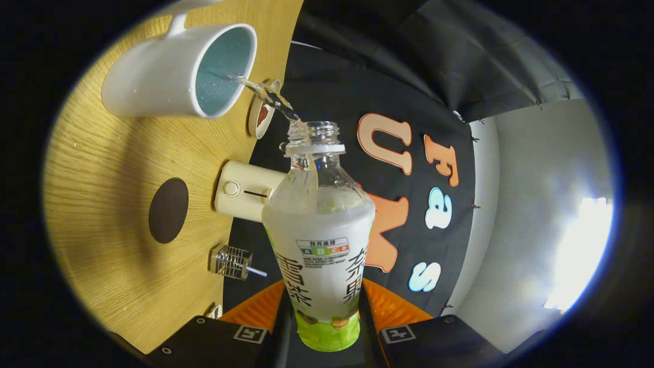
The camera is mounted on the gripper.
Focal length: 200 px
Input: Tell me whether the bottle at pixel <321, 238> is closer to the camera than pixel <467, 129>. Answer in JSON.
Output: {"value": true}
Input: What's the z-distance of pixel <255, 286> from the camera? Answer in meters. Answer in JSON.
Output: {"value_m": 0.547}
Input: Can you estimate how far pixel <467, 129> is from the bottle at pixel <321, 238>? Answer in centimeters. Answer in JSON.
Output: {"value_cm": 166.7}
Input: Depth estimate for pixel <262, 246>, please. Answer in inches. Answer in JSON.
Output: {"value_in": 22.8}
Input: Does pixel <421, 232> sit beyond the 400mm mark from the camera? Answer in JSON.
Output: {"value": true}
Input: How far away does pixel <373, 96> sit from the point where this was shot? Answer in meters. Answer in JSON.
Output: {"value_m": 0.861}
